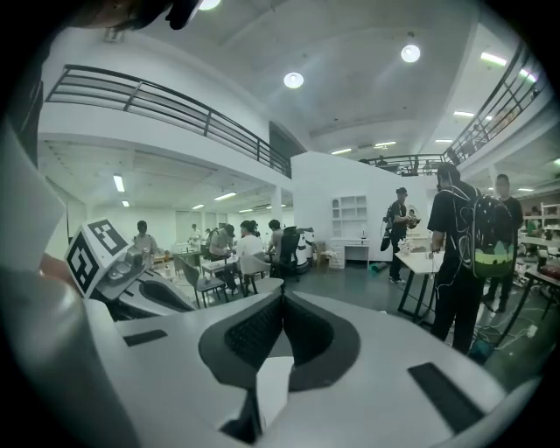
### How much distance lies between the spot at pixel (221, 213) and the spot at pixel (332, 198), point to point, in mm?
5353 mm

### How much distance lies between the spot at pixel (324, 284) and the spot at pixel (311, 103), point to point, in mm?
6545 mm

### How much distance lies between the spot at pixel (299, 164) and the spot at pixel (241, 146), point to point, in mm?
2269 mm

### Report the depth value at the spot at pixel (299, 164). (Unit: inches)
178.2 in

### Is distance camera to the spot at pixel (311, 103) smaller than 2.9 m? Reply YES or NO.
NO

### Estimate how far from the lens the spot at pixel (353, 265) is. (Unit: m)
3.561 m

